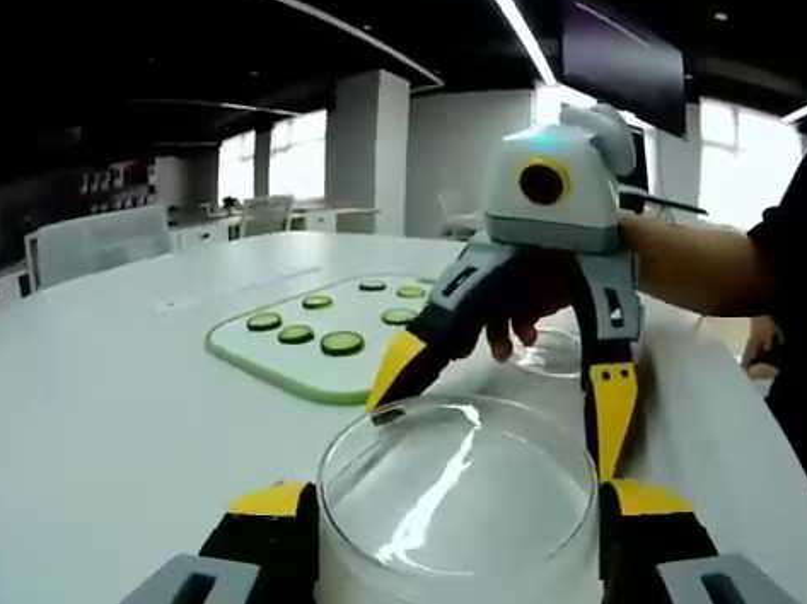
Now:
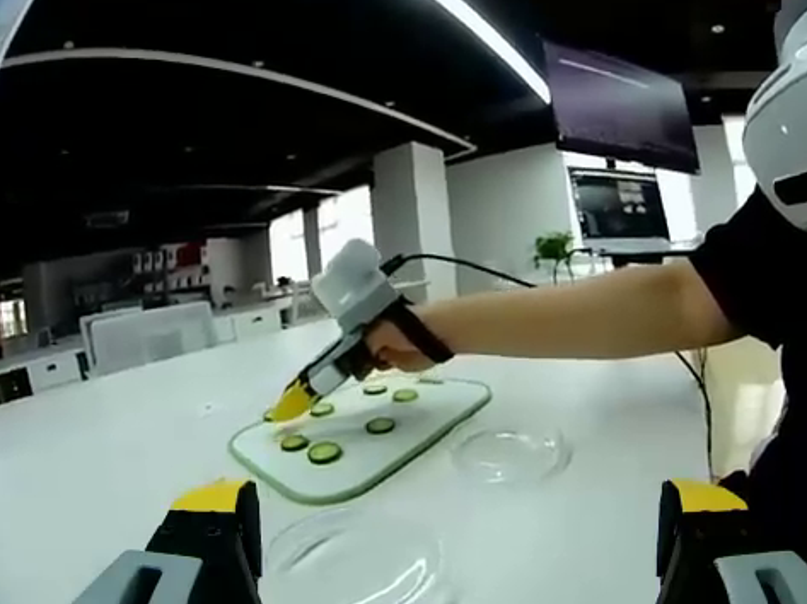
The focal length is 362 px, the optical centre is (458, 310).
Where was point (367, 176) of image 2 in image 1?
[328, 100]
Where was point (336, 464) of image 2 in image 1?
[358, 357]
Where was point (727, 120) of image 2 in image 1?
[704, 101]
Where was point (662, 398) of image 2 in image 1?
[677, 320]
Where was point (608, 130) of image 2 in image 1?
[611, 78]
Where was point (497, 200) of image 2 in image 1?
[457, 138]
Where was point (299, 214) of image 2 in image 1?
[251, 135]
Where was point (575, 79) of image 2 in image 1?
[589, 24]
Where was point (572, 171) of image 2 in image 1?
[565, 109]
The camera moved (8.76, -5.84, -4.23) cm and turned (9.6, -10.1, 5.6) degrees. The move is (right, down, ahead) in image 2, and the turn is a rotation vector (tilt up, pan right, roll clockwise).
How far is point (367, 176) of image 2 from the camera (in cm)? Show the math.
Match in image 1: (328, 100)
Lens distortion: too large to triangulate
Estimated depth ≈ 529.3 cm
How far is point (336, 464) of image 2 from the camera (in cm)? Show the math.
Match in image 1: (358, 357)
Lens distortion: too large to triangulate
Estimated depth ≈ 27.9 cm
